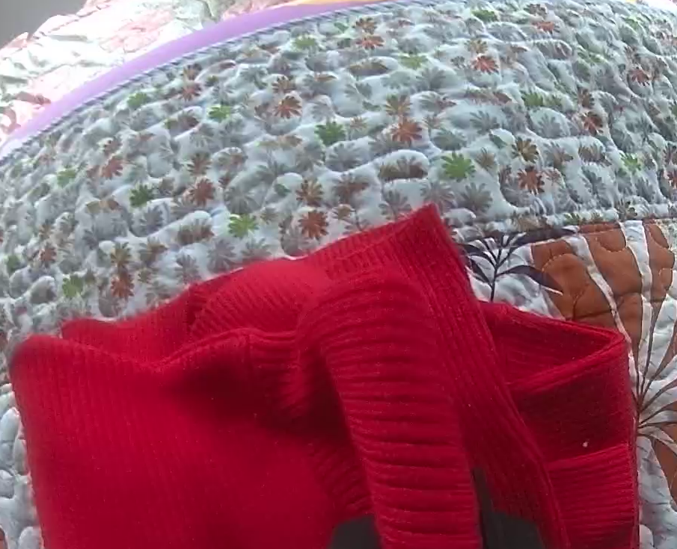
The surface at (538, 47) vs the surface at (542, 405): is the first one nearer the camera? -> no
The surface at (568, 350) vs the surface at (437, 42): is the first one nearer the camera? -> yes
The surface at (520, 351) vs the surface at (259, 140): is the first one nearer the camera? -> yes
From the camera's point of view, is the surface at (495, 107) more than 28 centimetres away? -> no
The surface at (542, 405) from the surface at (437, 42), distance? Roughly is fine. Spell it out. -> nineteen centimetres
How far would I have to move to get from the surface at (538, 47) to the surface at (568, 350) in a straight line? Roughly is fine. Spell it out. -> seventeen centimetres
